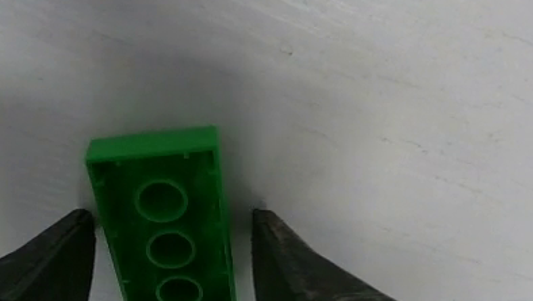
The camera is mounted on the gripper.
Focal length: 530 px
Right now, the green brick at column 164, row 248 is 1.0 centimetres from the gripper tips.
